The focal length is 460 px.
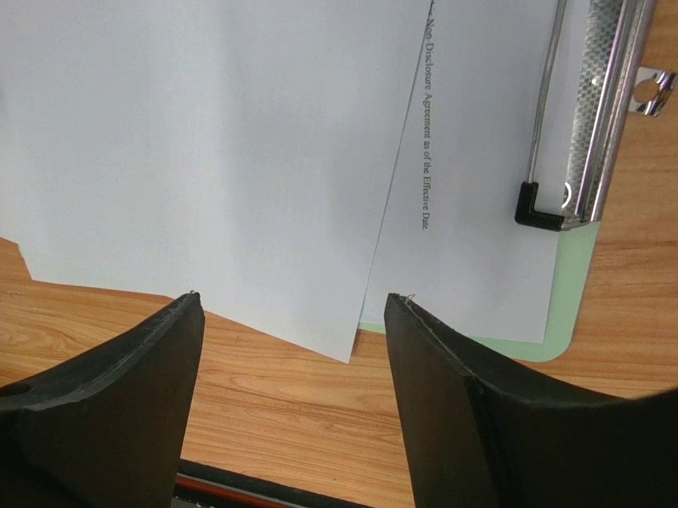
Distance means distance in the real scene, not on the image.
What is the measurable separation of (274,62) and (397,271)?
0.339ft

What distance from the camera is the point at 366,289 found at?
213mm

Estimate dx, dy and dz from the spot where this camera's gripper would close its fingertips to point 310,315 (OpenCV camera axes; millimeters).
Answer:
(1, 14, 78)

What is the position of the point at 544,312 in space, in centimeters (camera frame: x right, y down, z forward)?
(8.2, 2.4, 19.3)

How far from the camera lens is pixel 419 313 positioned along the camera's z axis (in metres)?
0.123

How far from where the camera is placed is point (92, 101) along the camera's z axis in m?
0.217

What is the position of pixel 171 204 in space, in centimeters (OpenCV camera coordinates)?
(-8.7, -2.5, 22.7)

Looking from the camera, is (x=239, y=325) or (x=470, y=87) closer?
(x=470, y=87)

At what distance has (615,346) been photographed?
0.191 m

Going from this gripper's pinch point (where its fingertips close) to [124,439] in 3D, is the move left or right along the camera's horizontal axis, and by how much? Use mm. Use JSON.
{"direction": "left", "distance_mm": 23}

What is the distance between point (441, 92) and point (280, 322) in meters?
0.133

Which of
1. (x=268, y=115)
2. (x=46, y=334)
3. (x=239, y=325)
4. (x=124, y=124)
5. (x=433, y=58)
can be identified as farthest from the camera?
(x=46, y=334)

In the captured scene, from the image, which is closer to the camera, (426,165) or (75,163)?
(426,165)

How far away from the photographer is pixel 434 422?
9.7 centimetres

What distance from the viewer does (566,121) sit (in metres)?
0.166

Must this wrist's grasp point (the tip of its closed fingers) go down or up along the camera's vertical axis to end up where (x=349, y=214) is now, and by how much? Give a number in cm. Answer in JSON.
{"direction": "up", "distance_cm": 3.4}

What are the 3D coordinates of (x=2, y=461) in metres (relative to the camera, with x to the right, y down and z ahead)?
(-0.040, 0.025, 0.050)

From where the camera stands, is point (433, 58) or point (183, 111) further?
point (183, 111)

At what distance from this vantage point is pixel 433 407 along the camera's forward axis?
0.323 ft

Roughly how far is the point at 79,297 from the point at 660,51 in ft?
1.008

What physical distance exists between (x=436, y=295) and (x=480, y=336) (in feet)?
0.087

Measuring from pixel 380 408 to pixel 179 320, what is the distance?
14.9 centimetres

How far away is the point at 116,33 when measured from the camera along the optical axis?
0.199 meters

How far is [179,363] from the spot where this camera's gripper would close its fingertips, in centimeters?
4.4

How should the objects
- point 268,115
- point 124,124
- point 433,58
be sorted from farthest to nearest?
point 124,124 → point 268,115 → point 433,58

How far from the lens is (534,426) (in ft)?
0.191

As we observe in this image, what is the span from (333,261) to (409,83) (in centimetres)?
8.3
